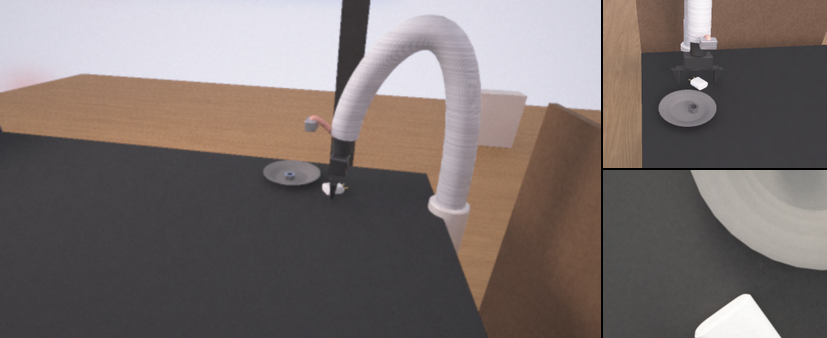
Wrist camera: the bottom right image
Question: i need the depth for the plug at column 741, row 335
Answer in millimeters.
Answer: About 141 mm from the camera.

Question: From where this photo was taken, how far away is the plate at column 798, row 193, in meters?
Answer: Maybe 0.151 m.

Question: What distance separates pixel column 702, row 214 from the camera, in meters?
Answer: The depth is 0.158 m.

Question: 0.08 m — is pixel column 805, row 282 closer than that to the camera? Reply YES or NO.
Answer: NO

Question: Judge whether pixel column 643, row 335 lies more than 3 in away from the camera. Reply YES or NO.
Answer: YES

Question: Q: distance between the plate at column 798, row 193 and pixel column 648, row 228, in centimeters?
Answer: approx 9.3 cm

